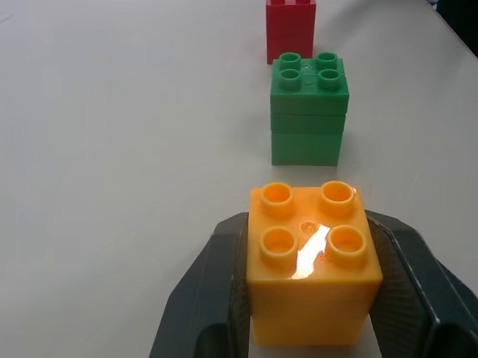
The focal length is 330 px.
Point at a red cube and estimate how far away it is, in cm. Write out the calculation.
Position in the image: (291, 25)
Edge pixels: (266, 30), (313, 30)
Apparent span = 313 − 266 = 47 px
Actual span ≈ 2.9 cm
Depth = focal length × actual span ÷ apparent span = 330 × 2.9 ÷ 47 = 20.4 cm
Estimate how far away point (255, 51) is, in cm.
22.2
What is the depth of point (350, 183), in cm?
13.7
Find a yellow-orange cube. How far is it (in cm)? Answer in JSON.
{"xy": [310, 260], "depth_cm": 7.6}
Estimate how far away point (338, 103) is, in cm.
12.7
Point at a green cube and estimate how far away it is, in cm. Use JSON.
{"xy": [307, 110], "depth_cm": 13.0}
